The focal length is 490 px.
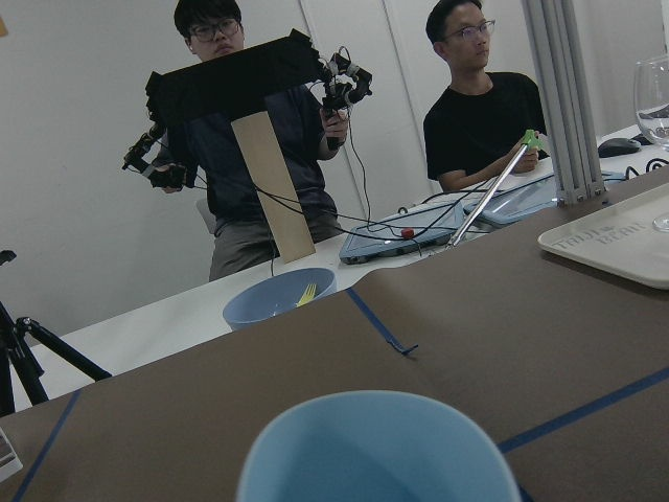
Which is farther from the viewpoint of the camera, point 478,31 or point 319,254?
point 478,31

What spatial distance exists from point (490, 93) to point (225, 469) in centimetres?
165.5

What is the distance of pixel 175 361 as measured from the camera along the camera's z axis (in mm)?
661

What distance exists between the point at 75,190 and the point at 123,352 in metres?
1.61

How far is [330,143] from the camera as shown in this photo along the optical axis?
1.51m

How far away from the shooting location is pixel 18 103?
2.22 m

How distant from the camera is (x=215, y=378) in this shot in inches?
22.78

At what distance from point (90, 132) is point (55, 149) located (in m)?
0.18

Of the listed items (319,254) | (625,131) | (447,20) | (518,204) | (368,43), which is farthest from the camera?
(368,43)

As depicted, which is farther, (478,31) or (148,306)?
(478,31)

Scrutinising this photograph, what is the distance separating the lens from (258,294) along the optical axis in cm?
87.0

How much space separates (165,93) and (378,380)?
961mm

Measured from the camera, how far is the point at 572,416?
1.151 ft

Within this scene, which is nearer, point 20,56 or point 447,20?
point 447,20

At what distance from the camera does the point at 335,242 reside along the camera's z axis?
135.4cm

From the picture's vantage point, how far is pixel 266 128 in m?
1.23

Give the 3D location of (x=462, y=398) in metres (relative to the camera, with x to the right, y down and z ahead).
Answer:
(0.106, 0.121, 0.406)

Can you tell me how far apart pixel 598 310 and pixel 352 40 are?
7.732 feet

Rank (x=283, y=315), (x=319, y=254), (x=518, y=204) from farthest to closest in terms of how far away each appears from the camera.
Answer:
1. (x=319, y=254)
2. (x=518, y=204)
3. (x=283, y=315)

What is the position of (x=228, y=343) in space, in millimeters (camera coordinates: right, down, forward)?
(-145, 122, 662)

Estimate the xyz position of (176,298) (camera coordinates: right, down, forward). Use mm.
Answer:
(-430, 121, 1317)

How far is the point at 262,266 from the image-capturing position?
1355 millimetres

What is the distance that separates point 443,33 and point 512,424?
5.147 ft
